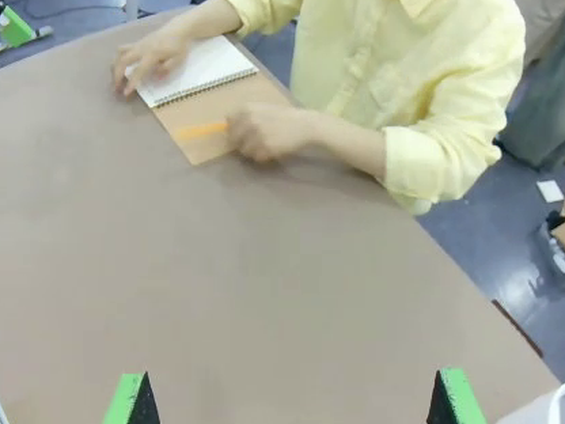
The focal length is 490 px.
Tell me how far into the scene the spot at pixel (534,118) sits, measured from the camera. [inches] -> about 79.7 inches
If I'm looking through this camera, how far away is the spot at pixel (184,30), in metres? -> about 0.810 metres
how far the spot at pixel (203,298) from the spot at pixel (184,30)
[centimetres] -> about 48.3 centimetres
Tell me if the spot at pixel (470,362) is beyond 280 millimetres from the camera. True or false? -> true
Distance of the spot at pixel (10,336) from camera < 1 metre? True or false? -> true
